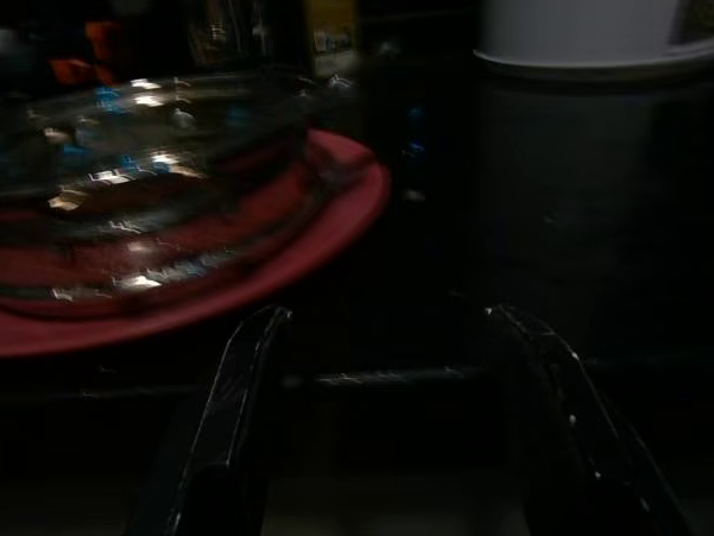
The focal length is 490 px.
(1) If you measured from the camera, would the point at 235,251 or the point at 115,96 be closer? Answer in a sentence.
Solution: For the point at 235,251 versus the point at 115,96, closer to the camera is the point at 235,251.
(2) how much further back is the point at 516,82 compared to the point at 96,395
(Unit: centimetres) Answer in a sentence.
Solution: Along the viewing axis, the point at 516,82 lies beyond the point at 96,395 by 30.6 cm.
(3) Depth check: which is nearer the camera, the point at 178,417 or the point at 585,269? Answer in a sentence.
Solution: In this photo, of the point at 178,417 and the point at 585,269, the one closer to the camera is the point at 178,417.
